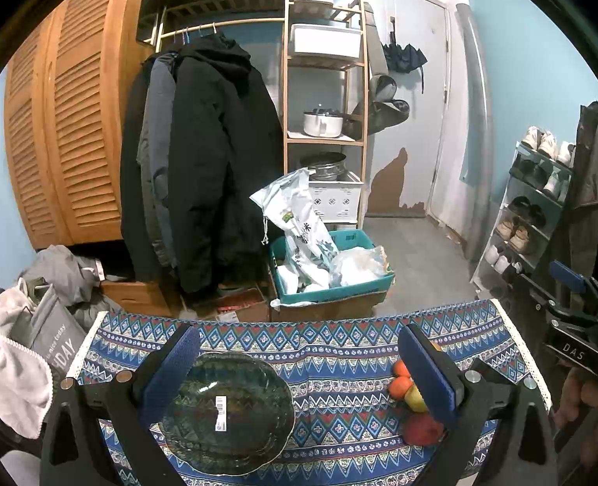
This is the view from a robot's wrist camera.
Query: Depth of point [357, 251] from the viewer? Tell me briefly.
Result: Close to 69.4cm.
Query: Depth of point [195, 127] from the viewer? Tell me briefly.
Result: Close to 51.2cm.
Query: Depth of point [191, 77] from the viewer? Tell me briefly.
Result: Close to 46.4cm.
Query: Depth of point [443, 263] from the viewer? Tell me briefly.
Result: Close to 135.2cm.
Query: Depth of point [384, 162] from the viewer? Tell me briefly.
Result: Close to 163.2cm.
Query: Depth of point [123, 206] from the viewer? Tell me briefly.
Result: Close to 56.6cm.
